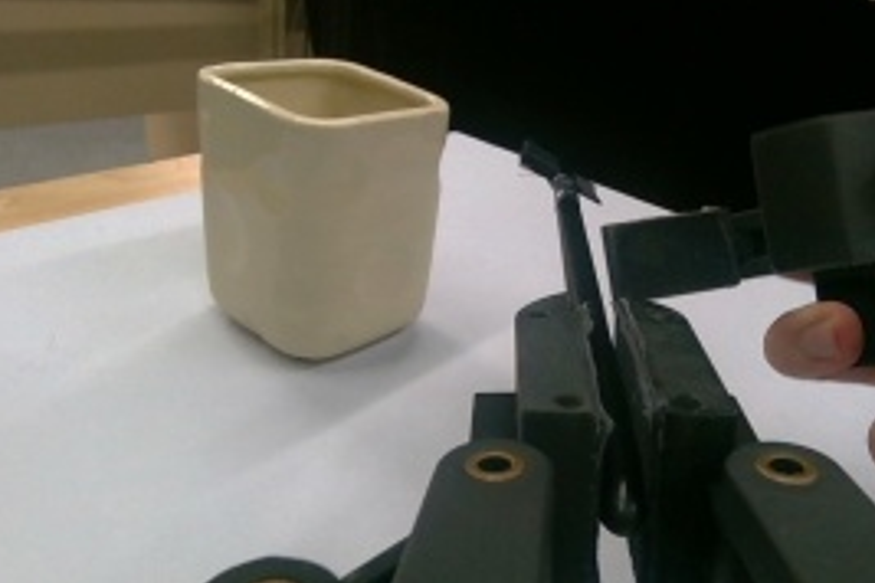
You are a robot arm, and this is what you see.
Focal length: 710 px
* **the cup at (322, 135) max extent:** 137 millimetres
